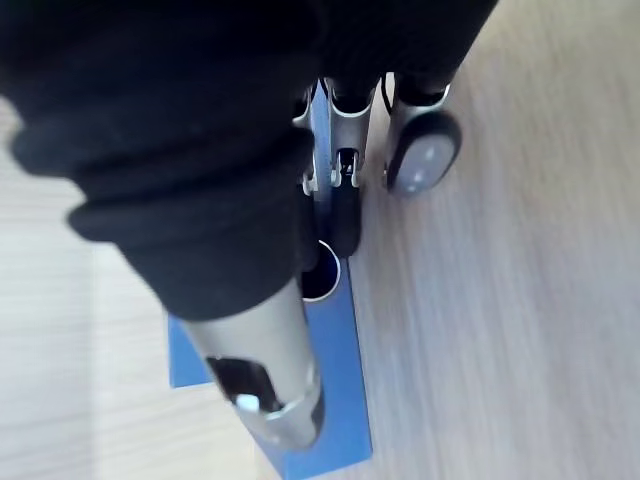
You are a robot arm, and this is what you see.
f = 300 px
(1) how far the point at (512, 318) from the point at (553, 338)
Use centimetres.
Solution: About 1.1 centimetres.
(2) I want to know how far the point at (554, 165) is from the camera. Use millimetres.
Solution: About 82 millimetres from the camera.
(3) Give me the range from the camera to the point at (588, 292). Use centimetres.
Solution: It's roughly 7.8 centimetres from the lens.
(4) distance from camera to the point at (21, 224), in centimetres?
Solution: Close to 28.1 centimetres.
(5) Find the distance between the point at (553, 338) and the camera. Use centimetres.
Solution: Estimated at 8.5 centimetres.
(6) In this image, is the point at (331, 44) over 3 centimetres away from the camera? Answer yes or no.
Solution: yes
